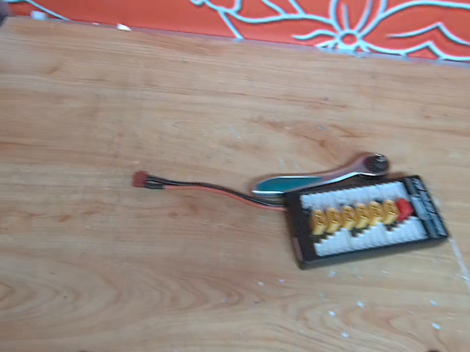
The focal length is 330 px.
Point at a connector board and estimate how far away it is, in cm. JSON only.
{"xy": [353, 222], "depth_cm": 29.5}
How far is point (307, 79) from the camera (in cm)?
42.7
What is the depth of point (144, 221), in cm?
31.0
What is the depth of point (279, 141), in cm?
37.1
